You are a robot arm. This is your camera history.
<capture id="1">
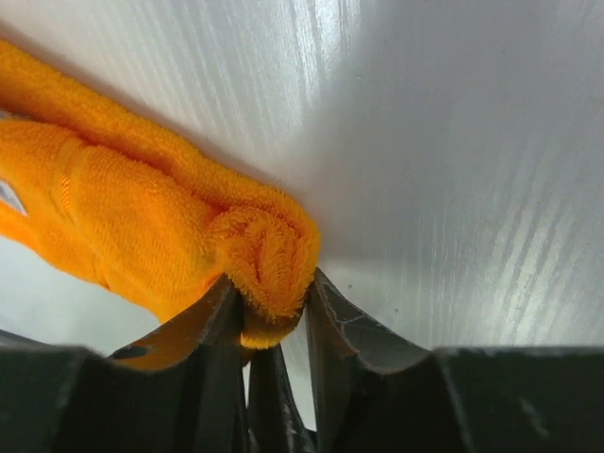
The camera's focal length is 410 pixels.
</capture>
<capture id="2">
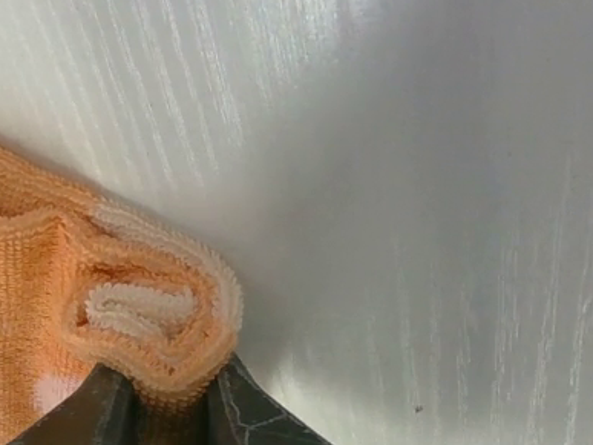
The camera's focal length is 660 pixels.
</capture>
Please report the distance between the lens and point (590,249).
Around 0.104 m.

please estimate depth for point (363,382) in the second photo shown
Somewhere near 0.140 m.

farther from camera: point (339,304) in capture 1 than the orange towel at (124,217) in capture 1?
no

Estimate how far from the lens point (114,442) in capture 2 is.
Estimated at 0.083 m.

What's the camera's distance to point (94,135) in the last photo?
Close to 0.129 m.

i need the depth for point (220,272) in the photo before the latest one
Roughly 0.133 m.

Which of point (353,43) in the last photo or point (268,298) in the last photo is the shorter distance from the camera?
Point (353,43) in the last photo sits closer.

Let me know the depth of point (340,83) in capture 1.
It's about 0.106 m away.

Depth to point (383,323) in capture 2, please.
Roughly 0.128 m from the viewpoint.

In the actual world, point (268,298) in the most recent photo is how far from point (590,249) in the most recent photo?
Looks like 0.059 m.

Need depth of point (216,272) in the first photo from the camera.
About 0.135 m from the camera.

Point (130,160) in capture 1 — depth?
Looks like 0.136 m.

